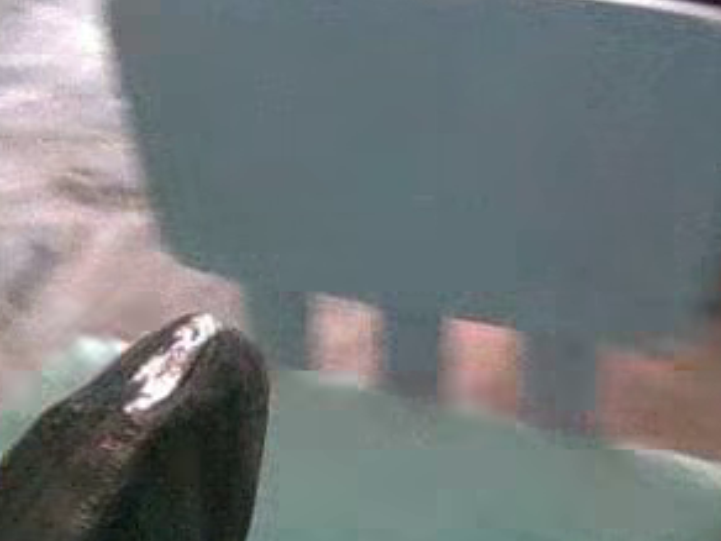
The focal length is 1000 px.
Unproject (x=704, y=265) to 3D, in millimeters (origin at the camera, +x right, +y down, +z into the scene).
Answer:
(188, -4, 524)

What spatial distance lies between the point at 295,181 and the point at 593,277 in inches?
7.39

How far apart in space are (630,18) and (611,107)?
0.046 meters

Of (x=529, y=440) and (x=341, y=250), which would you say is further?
(x=341, y=250)

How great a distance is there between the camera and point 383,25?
21.68 inches

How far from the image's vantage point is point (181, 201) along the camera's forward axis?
0.653 metres

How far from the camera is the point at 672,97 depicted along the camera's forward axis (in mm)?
496

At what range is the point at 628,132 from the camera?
514 millimetres

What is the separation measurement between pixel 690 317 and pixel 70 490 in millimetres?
513

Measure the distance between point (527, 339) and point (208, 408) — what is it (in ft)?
1.705

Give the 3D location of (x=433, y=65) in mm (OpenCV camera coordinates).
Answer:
(41, -111, 547)

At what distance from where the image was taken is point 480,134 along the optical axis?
1.805ft

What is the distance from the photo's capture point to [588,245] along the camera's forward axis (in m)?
0.549

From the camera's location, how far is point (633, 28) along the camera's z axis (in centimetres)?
49.3

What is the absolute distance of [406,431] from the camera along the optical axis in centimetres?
53.5

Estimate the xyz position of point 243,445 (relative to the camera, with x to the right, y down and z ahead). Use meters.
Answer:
(-0.011, 0.017, 0.096)

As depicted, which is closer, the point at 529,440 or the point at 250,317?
the point at 529,440

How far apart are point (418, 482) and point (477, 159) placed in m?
0.183

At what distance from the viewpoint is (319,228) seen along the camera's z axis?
0.620 meters
